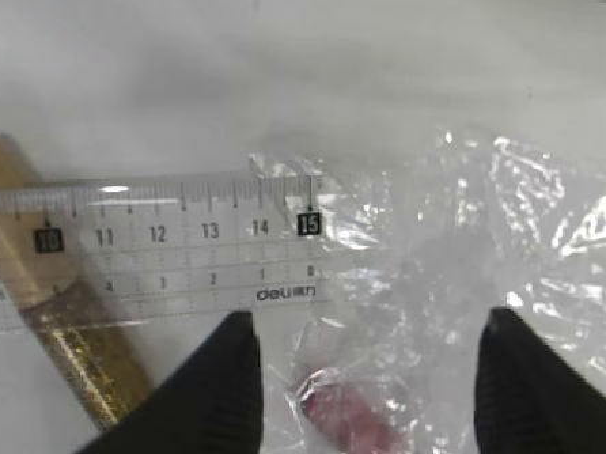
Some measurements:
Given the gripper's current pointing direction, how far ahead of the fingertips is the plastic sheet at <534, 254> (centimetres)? 6.2 cm
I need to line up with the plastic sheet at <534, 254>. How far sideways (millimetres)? 48 mm right
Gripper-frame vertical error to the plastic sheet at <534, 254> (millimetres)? 21 mm down
